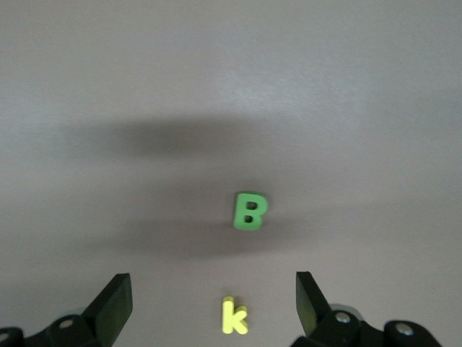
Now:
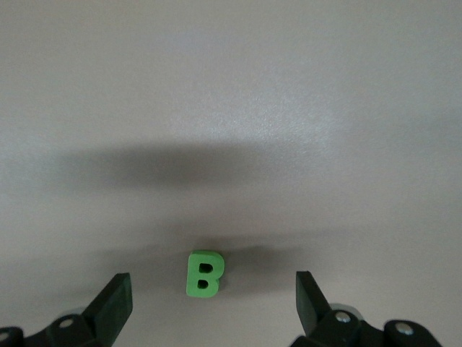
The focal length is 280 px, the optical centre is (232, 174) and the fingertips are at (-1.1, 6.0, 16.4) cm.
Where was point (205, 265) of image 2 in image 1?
[251, 203]
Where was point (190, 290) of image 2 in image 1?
[237, 224]
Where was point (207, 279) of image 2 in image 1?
[252, 215]
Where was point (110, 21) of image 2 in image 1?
out of view
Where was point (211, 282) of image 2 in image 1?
[255, 217]
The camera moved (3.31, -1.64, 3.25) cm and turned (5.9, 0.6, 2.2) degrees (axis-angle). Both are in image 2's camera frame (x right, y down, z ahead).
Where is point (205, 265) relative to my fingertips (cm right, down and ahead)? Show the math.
Same point in image 1: (251, 203)
Lens distortion: small
With the camera's turn undone = (251, 203) rotated by (-5.9, -0.6, -2.2) degrees = (250, 232)
Parallax in x = 250 - 205 = 45 px
Pixels from centre = 250 - 232 = 18 px
Depth = (focal length · move right - pixels from centre · move ahead) / parallax = (280 · 3.31 - 18 · 3.25) / 45 = (926.8 - 58.5) / 45 = 868.3 / 45 = 19.3 cm
Right of the camera = (x - centre x) · depth / focal length = (205 - 232) · 19.3 / 280 = -1.9 cm
Down from the camera = (y - centre y) · depth / focal length = (265 - 174) · 19.3 / 280 = 6.3 cm
Offset = (right, down, depth) - fingertips = (-1.9, 6.3, 19.3) - (-1.1, 6.0, 16.4) = (-0.8, 0.3, 2.9) cm
Between the fingers? no
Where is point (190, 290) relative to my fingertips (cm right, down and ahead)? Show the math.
Same point in image 1: (237, 224)
Lens distortion: small
With the camera's turn undone = (237, 224) rotated by (-5.9, -0.6, -2.2) degrees = (237, 254)
Parallax in x = 237 - 190 = 47 px
Pixels from centre = 237 - 232 = 5 px
Depth = (focal length · move right - pixels from centre · move ahead) / parallax = (280 · 3.31 - 5 · 3.25) / 47 = (926.8 - 16.25) / 47 = 910.55 / 47 = 19.4 cm
Right of the camera = (x - centre x) · depth / focal length = (190 - 232) · 19.4 / 280 = -2.9 cm
Down from the camera = (y - centre y) · depth / focal length = (290 - 174) · 19.4 / 280 = 8.0 cm
Offset = (right, down, depth) - fingertips = (-2.9, 8.0, 19.4) - (-1.1, 6.0, 16.4) = (-1.8, 2.0, 3.0) cm
Between the fingers? no
